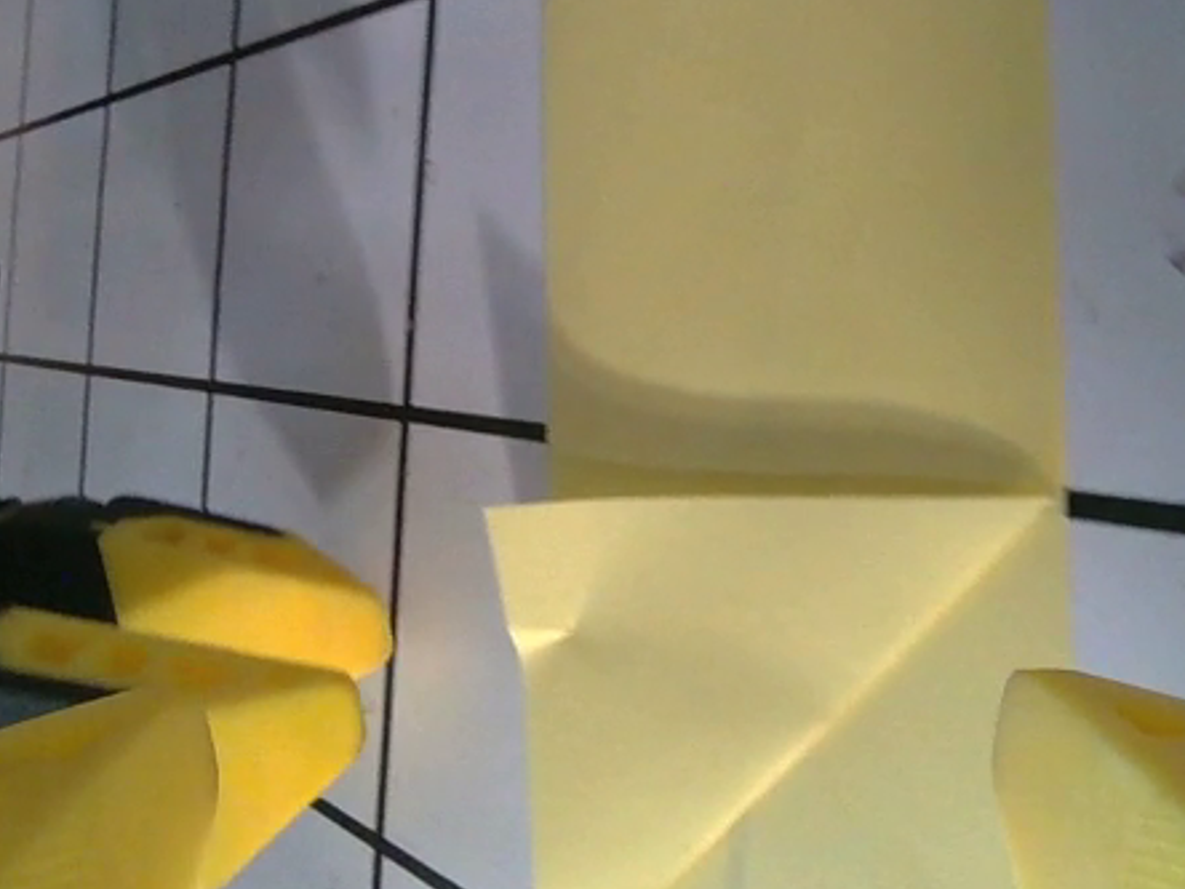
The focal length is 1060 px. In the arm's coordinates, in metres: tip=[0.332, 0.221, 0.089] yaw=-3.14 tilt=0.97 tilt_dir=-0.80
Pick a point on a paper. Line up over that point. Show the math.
Paper: pixel (796, 591)
Where the gripper would land: (986, 654)
Gap right in the image: about -0.031 m
Gap up in the image: about 0.008 m
Image right, in the arm's axes = (cos(yaw), sin(yaw)) = (cos(-3.14), sin(-3.14)) = (-1.000, -0.002)
Image up, in the arm's axes = (-sin(yaw), cos(yaw)) = (0.002, -1.000)
Move = gap right * image right + gap up * image up = -0.031 * (-1.000, -0.002) + 0.008 * (0.002, -1.000) = (0.031, -0.008) m
Target = tip + move = (0.332, 0.221) + (0.031, -0.008) = (0.363, 0.213) m
Distance to move = sqrt(0.031^2 + (-0.008)^2) = 0.032 m
Already lined up (within 0.02 m)? 0.032 >= 0.02, so no
